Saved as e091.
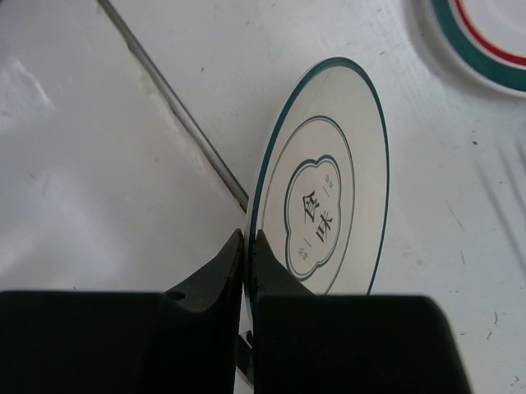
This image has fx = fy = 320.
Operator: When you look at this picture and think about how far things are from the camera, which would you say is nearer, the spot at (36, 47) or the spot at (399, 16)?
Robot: the spot at (399, 16)
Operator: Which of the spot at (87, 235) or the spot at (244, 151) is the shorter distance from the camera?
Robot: the spot at (244, 151)
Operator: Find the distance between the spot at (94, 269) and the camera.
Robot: 37.4 cm
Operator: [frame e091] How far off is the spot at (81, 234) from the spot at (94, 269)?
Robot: 4.4 cm
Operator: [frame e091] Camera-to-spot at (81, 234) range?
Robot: 36.0 cm
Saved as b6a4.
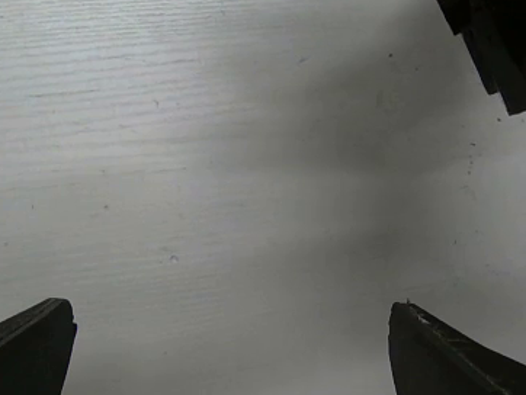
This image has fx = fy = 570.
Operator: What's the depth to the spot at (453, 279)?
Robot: 34.0 cm
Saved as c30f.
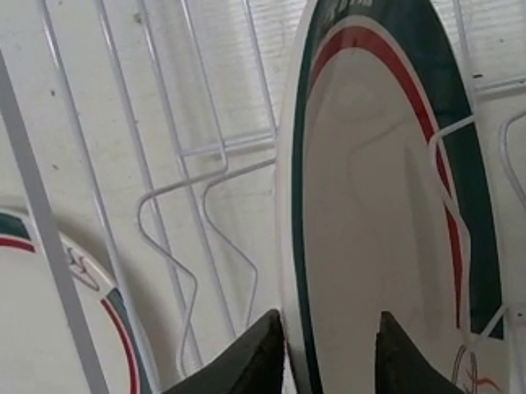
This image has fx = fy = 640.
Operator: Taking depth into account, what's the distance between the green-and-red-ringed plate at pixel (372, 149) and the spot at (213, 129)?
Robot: 16.6 cm
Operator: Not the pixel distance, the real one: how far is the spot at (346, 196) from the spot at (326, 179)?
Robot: 1.1 cm
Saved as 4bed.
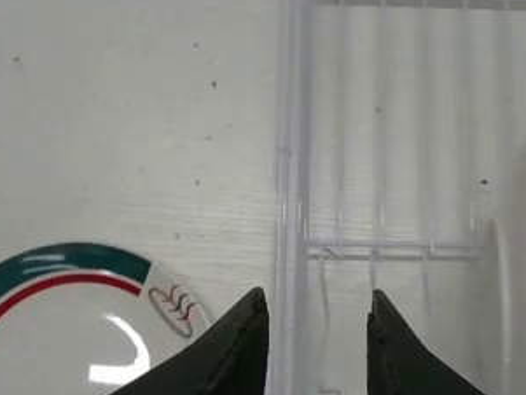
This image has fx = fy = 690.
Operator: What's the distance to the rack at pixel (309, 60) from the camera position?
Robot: 50.7 cm
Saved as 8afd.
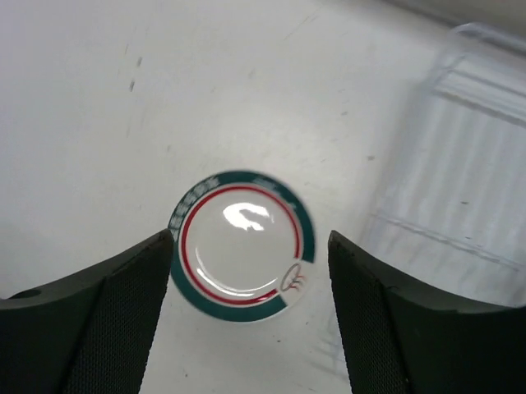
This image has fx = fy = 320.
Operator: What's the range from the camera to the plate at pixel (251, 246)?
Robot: 44.8 cm
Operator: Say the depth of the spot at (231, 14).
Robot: 47.3 cm
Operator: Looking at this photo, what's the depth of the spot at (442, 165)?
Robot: 44.8 cm
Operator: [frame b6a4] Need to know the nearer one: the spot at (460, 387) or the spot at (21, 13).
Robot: the spot at (460, 387)
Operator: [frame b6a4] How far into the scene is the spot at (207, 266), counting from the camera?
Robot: 29.7 cm
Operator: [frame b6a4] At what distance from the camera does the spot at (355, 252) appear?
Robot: 32.1 cm
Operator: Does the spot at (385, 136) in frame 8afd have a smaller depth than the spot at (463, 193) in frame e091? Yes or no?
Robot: no
